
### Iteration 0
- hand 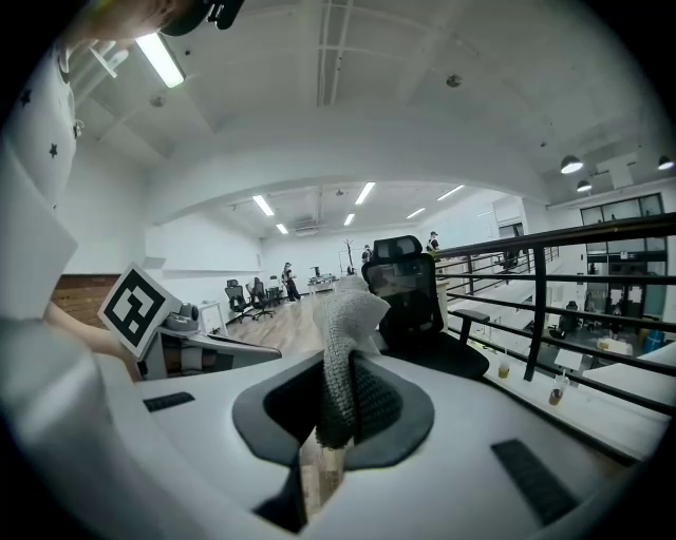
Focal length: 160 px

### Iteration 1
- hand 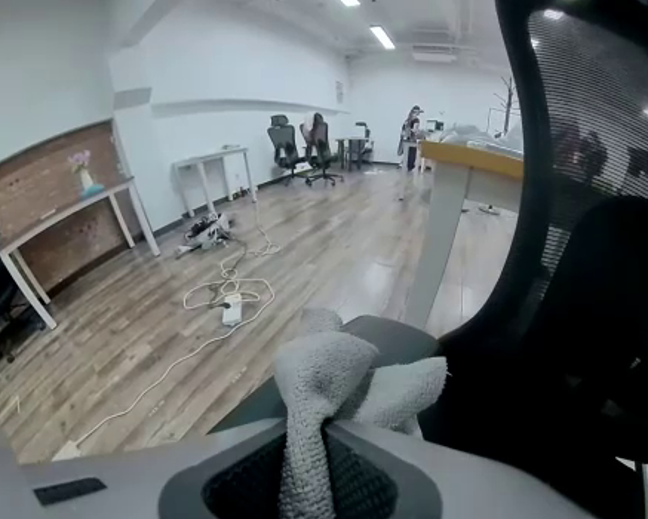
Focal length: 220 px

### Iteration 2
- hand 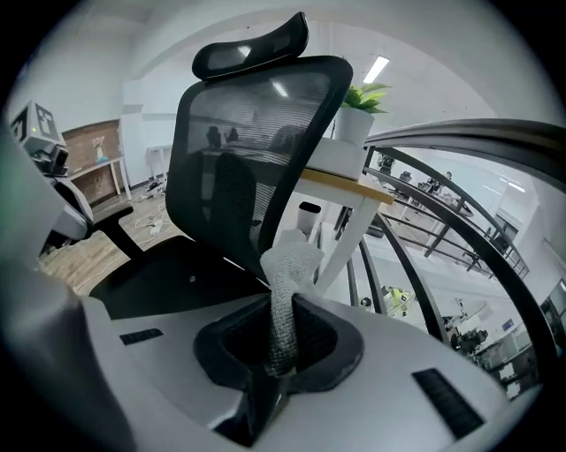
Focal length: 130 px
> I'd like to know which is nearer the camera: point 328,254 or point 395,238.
That's point 395,238.
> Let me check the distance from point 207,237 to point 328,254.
Straight line: 921 mm.
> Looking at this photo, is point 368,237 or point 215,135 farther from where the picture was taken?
Point 368,237 is deeper.
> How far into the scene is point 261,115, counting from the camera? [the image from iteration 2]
Estimated at 213 mm.
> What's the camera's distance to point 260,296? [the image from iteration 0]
I'd estimate 3878 mm.
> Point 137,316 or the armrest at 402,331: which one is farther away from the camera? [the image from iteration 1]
Point 137,316, it's more distant.
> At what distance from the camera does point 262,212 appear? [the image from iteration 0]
Maybe 4360 mm.
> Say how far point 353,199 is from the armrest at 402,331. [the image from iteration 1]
Around 2903 mm.
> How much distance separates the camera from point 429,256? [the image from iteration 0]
About 1030 mm.
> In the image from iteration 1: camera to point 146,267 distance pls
About 1618 mm.
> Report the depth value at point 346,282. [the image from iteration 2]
Around 672 mm.
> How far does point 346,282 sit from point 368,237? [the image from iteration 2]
Close to 868 mm.
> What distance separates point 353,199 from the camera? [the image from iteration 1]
I'd estimate 2918 mm.
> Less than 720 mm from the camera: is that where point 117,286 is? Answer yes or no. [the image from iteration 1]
no
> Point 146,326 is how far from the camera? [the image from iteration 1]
Roughly 999 mm from the viewpoint.
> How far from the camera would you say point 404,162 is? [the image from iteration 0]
Depth: 1835 mm.
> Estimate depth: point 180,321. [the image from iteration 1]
I'd estimate 1042 mm.
